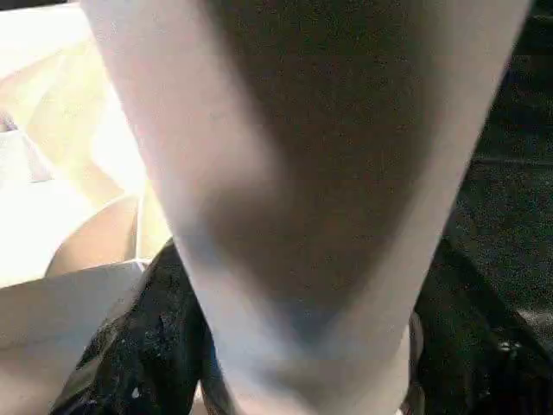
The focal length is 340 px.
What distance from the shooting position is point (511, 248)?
0.172 m

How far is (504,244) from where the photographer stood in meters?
0.175

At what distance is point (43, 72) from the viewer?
36.6 cm

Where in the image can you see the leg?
(302,173)
